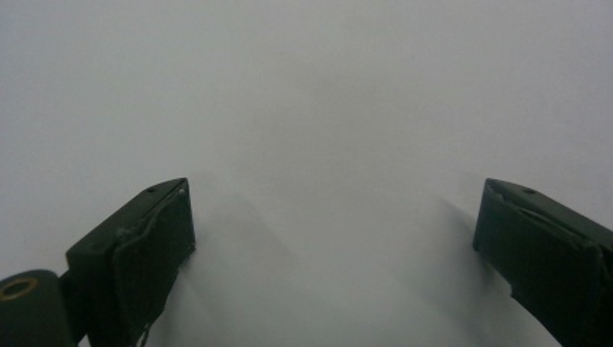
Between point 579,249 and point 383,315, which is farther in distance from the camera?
point 383,315

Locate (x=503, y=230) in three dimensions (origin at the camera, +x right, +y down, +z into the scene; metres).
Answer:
(0.051, 0.014, 0.079)

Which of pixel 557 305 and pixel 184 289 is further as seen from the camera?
pixel 184 289

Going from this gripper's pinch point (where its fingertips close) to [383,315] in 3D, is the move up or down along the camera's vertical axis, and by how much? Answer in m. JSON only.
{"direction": "down", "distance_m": 0.040}

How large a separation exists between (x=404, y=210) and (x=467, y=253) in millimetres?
27

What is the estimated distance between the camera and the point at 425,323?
105 millimetres

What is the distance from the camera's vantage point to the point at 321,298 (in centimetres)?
10.8

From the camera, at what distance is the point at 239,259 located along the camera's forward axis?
11.2 cm

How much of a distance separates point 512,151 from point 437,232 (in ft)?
0.153

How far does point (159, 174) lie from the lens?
0.410 ft

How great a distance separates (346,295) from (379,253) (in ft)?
0.063

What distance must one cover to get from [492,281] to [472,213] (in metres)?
0.025

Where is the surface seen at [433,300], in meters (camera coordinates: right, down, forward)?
(0.044, 0.044, 0.109)

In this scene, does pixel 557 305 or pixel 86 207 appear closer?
pixel 557 305

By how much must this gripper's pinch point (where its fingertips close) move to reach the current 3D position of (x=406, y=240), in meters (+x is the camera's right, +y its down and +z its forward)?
(0.029, 0.016, 0.003)

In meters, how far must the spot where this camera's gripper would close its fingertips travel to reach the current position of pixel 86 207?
0.091

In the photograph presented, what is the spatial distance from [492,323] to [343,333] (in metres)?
0.051

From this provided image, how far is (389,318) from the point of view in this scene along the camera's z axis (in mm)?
106

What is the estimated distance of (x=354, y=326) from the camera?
104mm

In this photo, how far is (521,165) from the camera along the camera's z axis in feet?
0.402

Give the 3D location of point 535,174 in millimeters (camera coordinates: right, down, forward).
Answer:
(90, 0, 121)

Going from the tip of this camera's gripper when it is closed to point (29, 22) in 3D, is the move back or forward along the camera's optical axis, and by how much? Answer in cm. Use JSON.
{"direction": "forward", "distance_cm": 4.1}

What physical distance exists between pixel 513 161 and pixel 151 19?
0.178 meters

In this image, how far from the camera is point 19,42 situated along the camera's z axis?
0.147 meters

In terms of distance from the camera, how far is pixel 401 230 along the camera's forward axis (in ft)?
0.384
